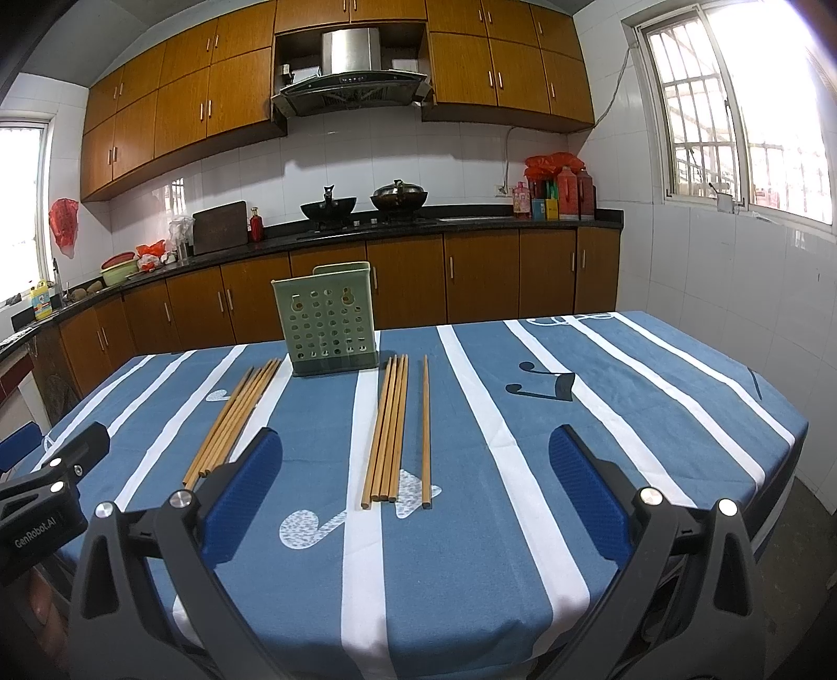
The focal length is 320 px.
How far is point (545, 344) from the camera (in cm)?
49.8
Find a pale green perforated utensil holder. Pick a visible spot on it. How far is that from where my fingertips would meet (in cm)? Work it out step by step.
Where the fingertips would meet: at (419, 429), depth ~ 12.9 cm
Pale green perforated utensil holder: at (327, 319), depth ~ 41.8 cm
Forward = object depth - fingertip depth = 41.8 - 12.9 = 28.9 cm
Right of the fingertips ~ -12.1 cm
Down from the fingertips ~ -6.5 cm
Distance = sqrt(forward**2 + right**2 + down**2) = sqrt(28.9**2 + (-12.1)**2 + (-6.5)**2) = 32.0 cm
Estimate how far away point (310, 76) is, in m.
1.484
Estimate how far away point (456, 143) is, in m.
1.833
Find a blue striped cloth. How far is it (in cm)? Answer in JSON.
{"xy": [469, 586], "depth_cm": 16.1}
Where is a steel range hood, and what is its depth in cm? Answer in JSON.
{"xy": [353, 81], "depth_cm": 124.1}
